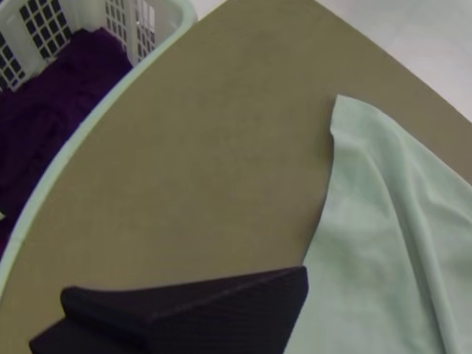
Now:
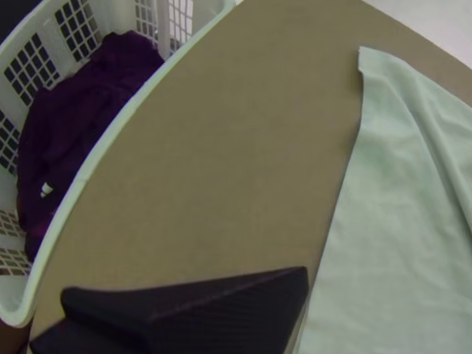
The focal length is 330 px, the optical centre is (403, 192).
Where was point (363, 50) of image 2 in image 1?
[341, 100]
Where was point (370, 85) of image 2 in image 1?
[342, 154]
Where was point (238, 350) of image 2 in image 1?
on the gripper
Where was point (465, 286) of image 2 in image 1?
out of view
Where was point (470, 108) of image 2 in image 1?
[466, 183]
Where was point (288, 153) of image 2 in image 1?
[231, 241]
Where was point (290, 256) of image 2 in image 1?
out of view
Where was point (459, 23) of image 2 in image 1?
[468, 68]
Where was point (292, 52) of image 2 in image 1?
[251, 99]
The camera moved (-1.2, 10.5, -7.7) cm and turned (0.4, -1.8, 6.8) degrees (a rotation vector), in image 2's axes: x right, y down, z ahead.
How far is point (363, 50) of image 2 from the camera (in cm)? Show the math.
In image 1: (341, 100)
Lens distortion: too large to triangulate
Estimated depth ~ 41.4 cm
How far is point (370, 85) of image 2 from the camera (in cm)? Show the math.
In image 1: (342, 154)
Lens distortion: too large to triangulate
Estimated depth ~ 40.7 cm
